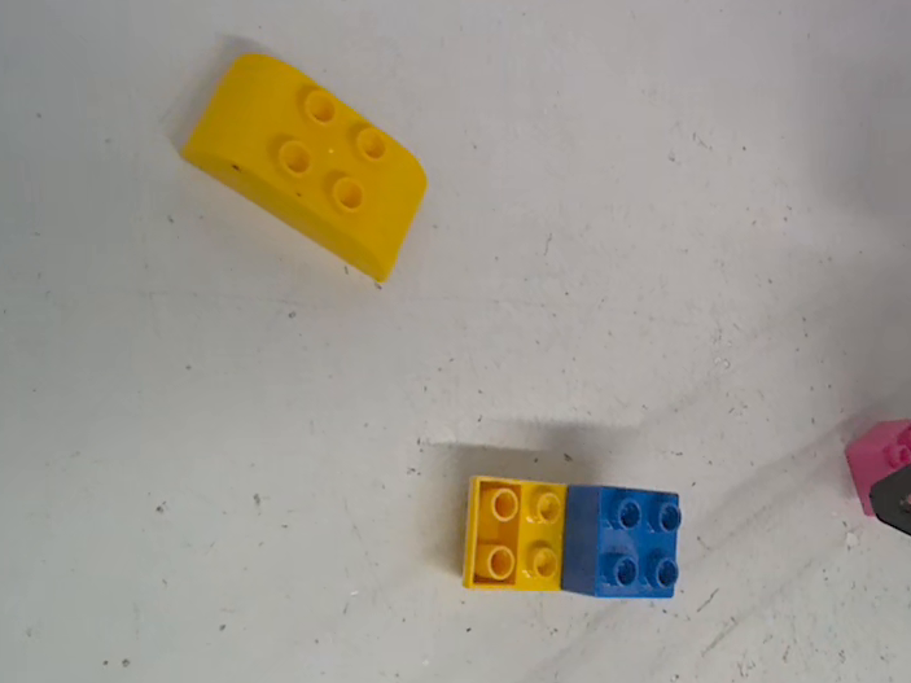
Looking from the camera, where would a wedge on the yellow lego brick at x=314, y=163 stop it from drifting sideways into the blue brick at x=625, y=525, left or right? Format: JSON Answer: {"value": "right"}
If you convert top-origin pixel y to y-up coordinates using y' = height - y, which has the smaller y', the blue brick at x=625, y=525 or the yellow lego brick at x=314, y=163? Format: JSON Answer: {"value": "the blue brick"}
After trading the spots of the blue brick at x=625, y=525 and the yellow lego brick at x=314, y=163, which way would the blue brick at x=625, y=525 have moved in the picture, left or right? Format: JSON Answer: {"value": "left"}
